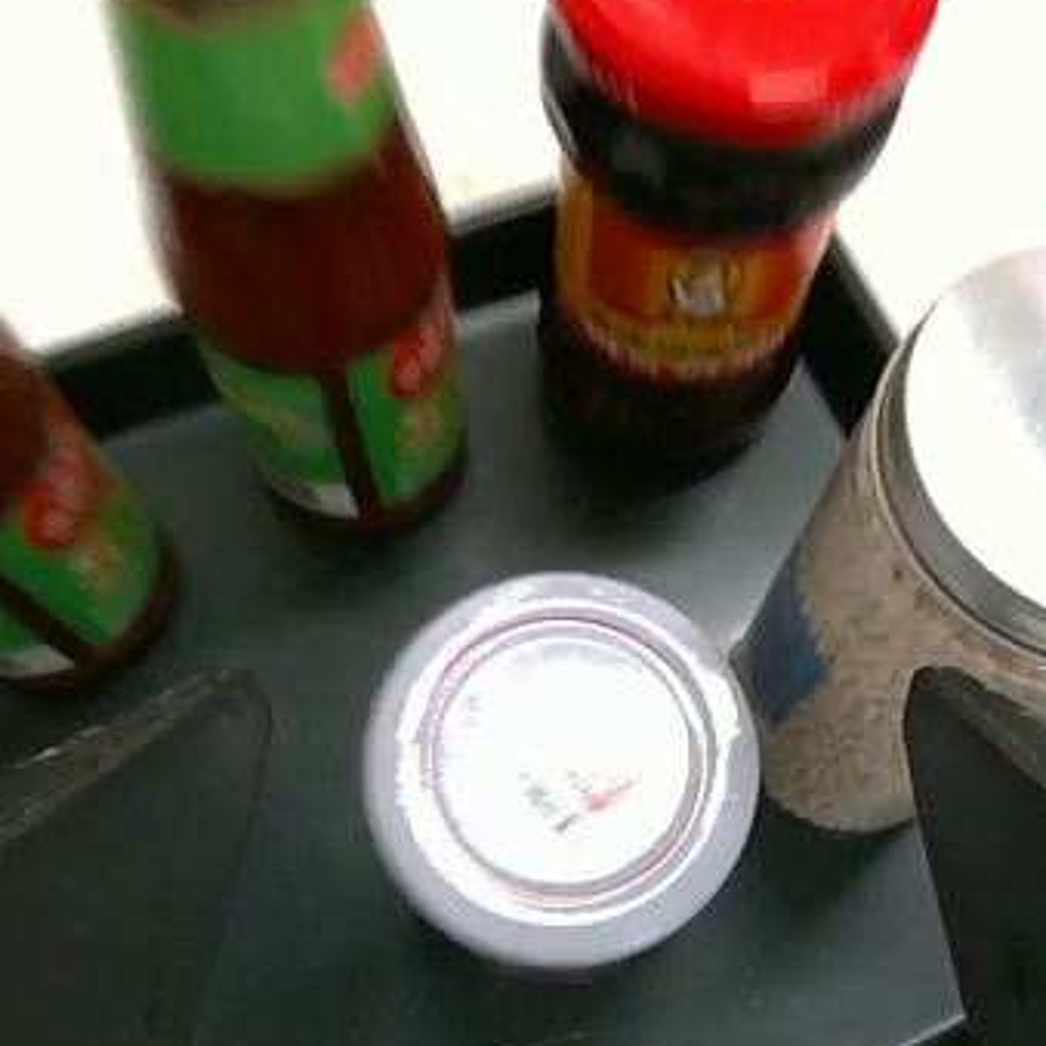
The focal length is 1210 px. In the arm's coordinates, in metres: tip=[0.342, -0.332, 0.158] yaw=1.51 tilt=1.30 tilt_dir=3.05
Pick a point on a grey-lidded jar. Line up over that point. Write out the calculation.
Grey-lidded jar: at (556, 772)
Spot straight below the gripper: (561, 774)
Error right in the image ≈ -0.001 m
Error up in the image ≈ 0.001 m
Image right, in the arm's axes = (cos(yaw), sin(yaw)) = (cos(1.51), sin(1.51)) = (0.061, 0.998)
Image up, in the arm's axes = (-sin(yaw), cos(yaw)) = (-0.998, 0.061)
Move = error right × image right + error up × image up = -0.001 × (0.061, 0.998) + 0.001 × (-0.998, 0.061) = (-0.001, -0.001) m
Target = tip + move = (0.342, -0.332) + (-0.001, -0.001) = (0.341, -0.333) m
Distance to move = √((-0.001)² + (-0.001)²) = 0.001 m
Lined up already (within 0.02 m)? 0.001 < 0.02, so yes
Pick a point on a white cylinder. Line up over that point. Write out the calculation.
White cylinder: at (1044, 516)
Spot straight below the gripper: (561, 774)
Error right in the image ≈ 0.055 m
Error up in the image ≈ 0.019 m
Image right, in the arm's axes = (cos(yaw), sin(yaw)) = (cos(1.51), sin(1.51)) = (0.061, 0.998)
Image up, in the arm's axes = (-sin(yaw), cos(yaw)) = (-0.998, 0.061)
Move = error right × image right + error up × image up = 0.055 × (0.061, 0.998) + 0.019 × (-0.998, 0.061) = (-0.016, 0.056) m
Target = tip + move = (0.342, -0.332) + (-0.016, 0.056) = (0.326, -0.276) m
Distance to move = √((-0.016)² + 0.056²) = 0.058 m
Lined up already (within 0.02 m)? 0.058 ≥ 0.02, so no
